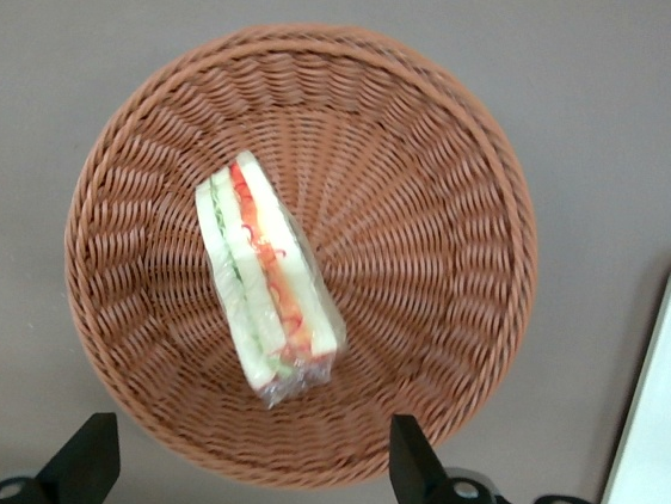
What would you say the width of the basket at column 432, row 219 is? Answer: 29 centimeters
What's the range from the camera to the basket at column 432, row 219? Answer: 32 centimeters
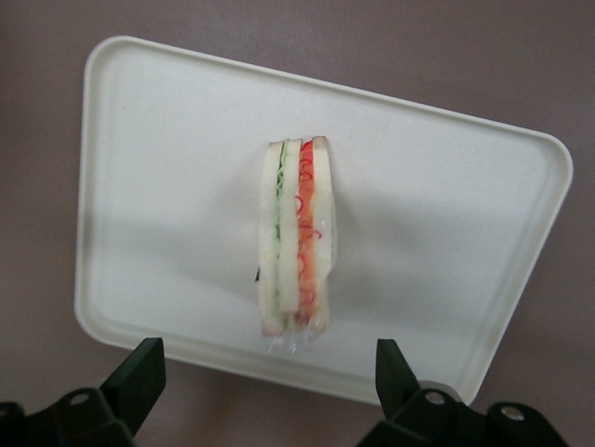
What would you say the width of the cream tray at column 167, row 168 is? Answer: 27 centimeters
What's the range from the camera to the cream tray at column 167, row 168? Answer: 29 centimeters
